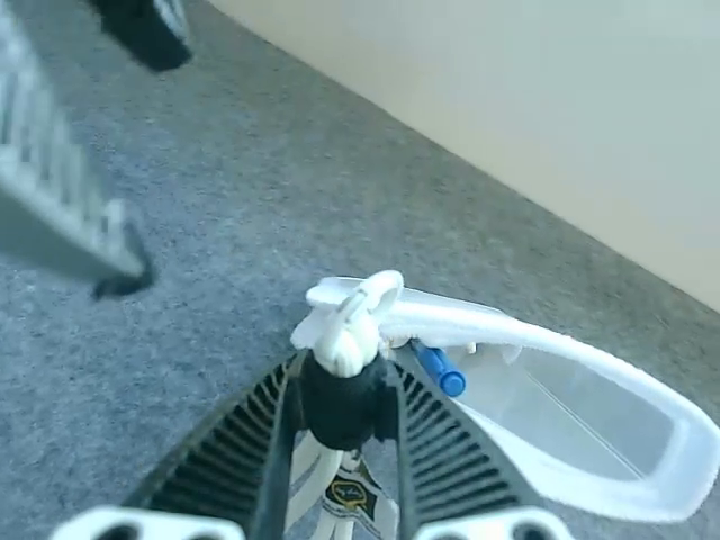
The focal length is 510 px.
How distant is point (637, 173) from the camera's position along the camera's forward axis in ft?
1.424

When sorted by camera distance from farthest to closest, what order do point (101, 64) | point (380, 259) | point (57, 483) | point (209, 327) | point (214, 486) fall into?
point (101, 64), point (380, 259), point (209, 327), point (57, 483), point (214, 486)

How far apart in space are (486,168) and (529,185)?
4.6cm

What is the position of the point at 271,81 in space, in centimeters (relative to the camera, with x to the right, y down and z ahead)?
(-11.0, -20.4, 54.8)

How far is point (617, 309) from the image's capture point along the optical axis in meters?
0.412

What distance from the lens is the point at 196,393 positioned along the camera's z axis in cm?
27.0

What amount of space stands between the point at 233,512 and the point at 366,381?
44 millimetres

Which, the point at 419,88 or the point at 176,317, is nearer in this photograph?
the point at 176,317

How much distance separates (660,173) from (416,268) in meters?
0.223

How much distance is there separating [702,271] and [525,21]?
0.857 ft

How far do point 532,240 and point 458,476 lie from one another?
394 millimetres

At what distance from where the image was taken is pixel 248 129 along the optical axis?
0.469m

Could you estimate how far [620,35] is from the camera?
15.37 inches

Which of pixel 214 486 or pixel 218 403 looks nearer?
pixel 214 486

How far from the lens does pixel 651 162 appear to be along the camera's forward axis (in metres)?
0.423

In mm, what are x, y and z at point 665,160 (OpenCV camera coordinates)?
(239, -90, 416)

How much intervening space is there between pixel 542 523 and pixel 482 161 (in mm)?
470

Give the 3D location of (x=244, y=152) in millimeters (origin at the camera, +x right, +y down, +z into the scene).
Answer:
(-112, -103, 442)

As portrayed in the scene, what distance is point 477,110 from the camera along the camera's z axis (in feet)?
1.610

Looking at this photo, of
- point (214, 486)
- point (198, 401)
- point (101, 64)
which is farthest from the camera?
point (101, 64)

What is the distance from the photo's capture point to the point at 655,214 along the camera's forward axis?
0.441m

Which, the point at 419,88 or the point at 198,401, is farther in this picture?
the point at 419,88

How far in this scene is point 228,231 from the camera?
36.8cm
